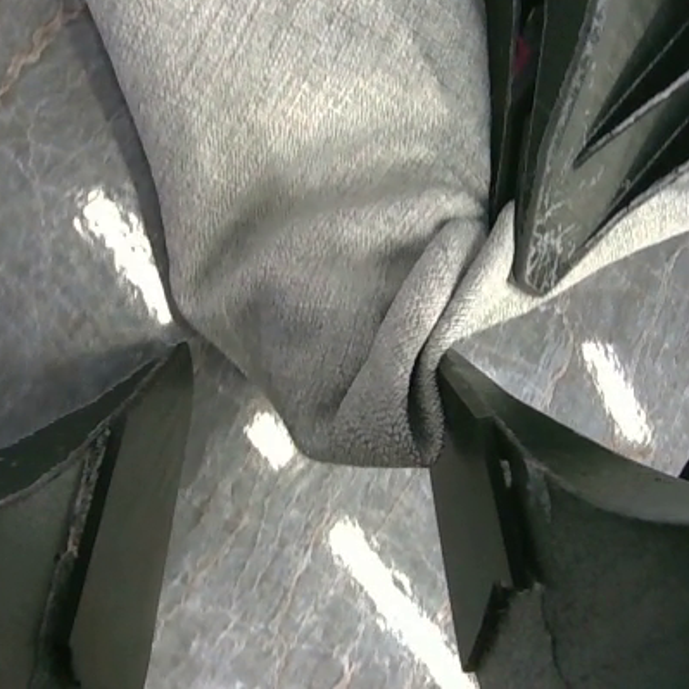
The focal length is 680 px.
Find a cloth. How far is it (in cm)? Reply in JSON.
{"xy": [292, 25], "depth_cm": 14.5}
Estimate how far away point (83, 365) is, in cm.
14.3
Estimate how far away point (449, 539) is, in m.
0.119
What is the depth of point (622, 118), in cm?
15.4
